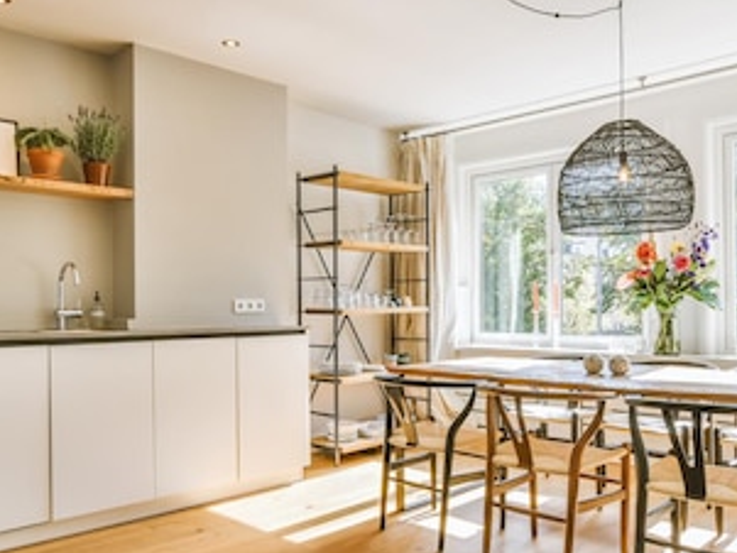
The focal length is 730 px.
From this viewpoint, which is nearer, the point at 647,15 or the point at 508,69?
the point at 647,15

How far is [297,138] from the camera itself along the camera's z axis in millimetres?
5386

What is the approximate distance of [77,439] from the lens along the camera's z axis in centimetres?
338

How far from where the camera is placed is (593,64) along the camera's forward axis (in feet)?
14.7

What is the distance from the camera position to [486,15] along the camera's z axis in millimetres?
3741

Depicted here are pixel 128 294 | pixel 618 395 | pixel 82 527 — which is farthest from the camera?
pixel 128 294

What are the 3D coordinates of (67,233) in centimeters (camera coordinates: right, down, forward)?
(-168, -23, 408)

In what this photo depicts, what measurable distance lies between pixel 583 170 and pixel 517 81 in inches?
69.7

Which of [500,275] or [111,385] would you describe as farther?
[500,275]

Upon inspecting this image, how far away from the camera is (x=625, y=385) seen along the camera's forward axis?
9.82 feet

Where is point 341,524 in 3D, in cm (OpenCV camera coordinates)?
(-13, 123, 353)

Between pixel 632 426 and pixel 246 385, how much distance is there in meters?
2.28

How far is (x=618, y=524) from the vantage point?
350 cm

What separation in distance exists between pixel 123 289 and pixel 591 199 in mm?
2570

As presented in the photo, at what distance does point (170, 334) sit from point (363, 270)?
2.34 meters

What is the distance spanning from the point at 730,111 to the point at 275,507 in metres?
3.61

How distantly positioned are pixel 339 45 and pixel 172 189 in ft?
4.12

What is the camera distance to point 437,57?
4362mm

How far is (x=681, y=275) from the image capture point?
4158mm

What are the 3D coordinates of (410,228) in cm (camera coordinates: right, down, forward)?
(33, -37, 581)

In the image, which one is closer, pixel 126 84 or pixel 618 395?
pixel 618 395

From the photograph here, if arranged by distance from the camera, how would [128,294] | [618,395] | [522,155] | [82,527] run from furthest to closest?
[522,155], [128,294], [82,527], [618,395]

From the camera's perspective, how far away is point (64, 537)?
3.38 meters
